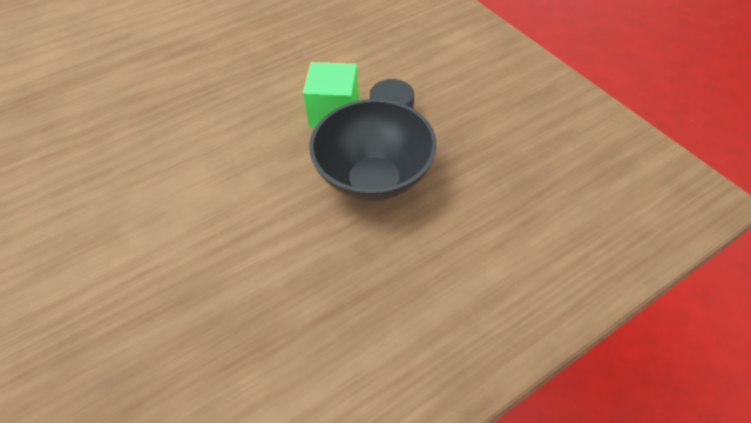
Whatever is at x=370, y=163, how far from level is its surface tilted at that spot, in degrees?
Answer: 2 degrees
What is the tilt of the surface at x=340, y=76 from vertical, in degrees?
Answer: 90 degrees
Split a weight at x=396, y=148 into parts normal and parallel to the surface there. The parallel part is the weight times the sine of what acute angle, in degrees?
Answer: 49 degrees
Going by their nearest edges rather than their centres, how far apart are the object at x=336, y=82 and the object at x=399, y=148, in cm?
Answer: 1.1 centimeters
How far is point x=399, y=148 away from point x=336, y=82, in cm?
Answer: 8.2 centimeters
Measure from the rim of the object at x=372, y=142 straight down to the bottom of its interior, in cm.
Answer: 4.2 centimeters
